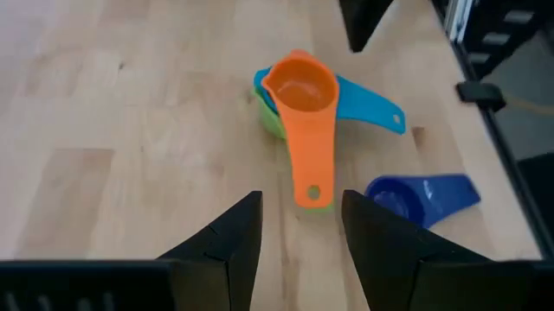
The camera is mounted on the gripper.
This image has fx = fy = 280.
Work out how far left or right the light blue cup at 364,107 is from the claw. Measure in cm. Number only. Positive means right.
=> 6.3
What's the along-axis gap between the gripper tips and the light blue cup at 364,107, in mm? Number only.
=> 145
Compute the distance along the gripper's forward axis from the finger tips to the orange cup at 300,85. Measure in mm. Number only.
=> 162
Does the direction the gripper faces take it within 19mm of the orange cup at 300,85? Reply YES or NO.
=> NO
